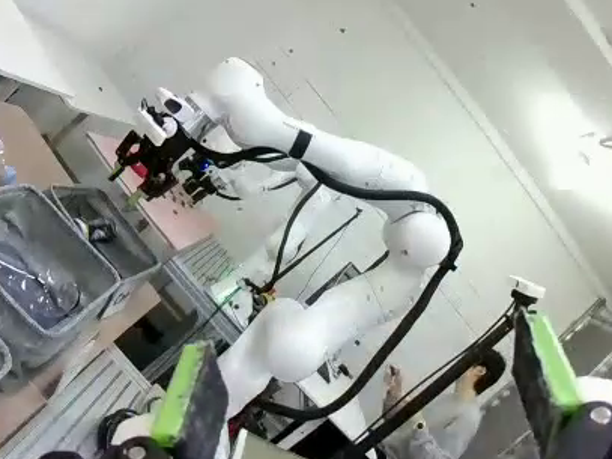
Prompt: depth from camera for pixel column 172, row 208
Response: 2.53 m.

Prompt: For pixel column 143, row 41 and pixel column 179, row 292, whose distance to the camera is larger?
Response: Pixel column 143, row 41.

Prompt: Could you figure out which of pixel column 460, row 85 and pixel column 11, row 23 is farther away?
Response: Pixel column 460, row 85.

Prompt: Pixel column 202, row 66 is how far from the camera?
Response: 3.80 m.

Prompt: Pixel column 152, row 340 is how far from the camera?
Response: 2.26 m.

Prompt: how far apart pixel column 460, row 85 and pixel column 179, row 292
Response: 2.57 m.

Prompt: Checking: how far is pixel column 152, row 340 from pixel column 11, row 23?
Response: 1.39 m.

